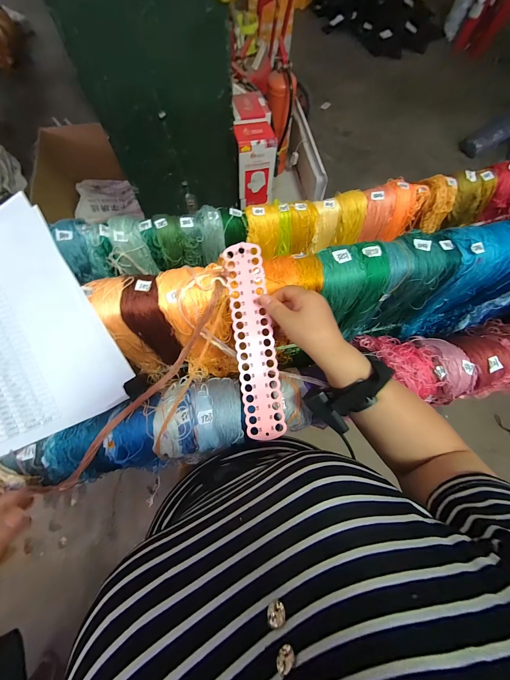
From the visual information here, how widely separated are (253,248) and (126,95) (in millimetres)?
726

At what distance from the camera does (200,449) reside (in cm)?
39.8

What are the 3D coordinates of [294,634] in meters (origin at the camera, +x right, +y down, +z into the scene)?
(0.025, 0.184, 0.158)

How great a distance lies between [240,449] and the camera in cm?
40.5

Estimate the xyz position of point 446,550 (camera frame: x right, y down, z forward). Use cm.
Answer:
(14.0, 15.4, 18.5)

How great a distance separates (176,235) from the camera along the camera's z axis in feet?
1.706

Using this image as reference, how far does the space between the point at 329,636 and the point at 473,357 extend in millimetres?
446

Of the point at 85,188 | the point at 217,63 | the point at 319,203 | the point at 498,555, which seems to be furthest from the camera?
the point at 85,188

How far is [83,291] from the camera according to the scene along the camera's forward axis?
13.81 inches

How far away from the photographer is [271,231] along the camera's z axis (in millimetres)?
553

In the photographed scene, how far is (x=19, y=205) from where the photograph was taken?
349 millimetres

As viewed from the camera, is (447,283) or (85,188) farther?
(85,188)

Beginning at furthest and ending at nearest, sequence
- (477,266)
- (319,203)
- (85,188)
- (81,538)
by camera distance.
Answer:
(85,188) > (81,538) > (319,203) > (477,266)

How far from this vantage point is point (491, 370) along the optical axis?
42.1 cm

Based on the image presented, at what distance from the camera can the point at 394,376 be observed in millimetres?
409

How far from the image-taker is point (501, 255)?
1.442ft

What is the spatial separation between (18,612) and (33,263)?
1.775m

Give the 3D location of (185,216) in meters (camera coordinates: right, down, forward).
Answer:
(-0.146, -0.257, 0.526)

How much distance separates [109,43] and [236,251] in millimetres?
705

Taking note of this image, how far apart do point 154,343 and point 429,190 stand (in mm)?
688

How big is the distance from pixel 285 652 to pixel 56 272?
0.451m

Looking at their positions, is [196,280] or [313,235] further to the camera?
[313,235]

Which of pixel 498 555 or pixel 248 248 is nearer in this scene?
pixel 498 555
